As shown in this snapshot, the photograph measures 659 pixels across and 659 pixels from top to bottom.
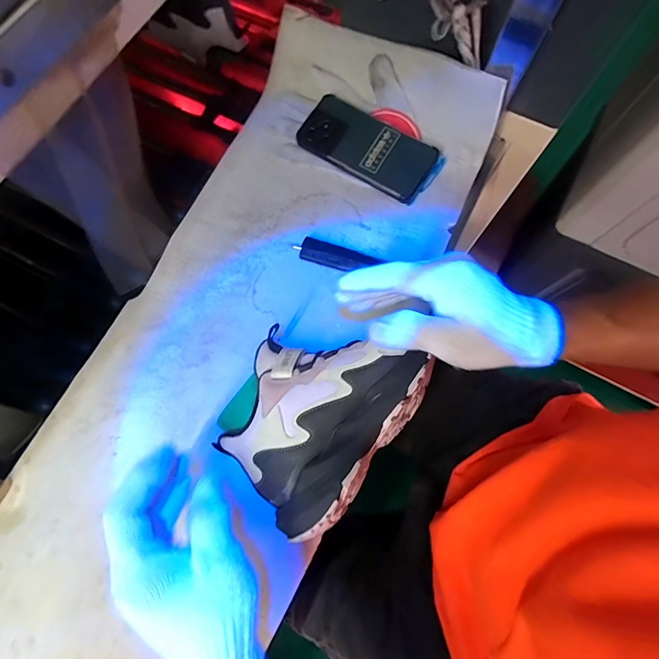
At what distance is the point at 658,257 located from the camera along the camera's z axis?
674 millimetres

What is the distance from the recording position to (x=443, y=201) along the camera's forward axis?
48.5 cm

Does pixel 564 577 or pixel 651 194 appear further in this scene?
pixel 651 194

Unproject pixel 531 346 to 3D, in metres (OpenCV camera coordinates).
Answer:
(0.158, 0.013, 0.310)

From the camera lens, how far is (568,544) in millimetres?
271

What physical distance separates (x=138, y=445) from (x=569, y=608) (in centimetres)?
38.2

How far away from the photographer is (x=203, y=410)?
1.351 ft

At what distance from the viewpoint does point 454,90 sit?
445mm

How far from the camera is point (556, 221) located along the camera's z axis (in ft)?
2.465

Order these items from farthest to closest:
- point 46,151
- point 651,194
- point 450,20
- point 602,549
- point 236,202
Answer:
point 651,194 > point 236,202 > point 450,20 > point 46,151 > point 602,549

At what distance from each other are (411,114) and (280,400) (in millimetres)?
386

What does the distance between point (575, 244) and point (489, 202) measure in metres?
0.271

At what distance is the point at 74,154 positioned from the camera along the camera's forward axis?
0.300 metres

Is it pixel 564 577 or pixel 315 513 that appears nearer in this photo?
pixel 564 577

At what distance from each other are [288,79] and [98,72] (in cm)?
28.4

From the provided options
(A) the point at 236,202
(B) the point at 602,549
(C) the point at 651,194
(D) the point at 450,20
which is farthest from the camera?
(C) the point at 651,194

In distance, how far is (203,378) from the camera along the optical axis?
423 mm

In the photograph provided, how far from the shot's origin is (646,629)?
20.2 centimetres

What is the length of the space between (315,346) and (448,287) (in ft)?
0.573

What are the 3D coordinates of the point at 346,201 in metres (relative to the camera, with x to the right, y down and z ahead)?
(0.021, -0.157, 0.484)

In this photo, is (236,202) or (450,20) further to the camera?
(236,202)

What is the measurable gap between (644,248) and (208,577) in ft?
2.630

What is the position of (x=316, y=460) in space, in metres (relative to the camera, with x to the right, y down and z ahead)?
(-0.011, 0.109, 0.330)
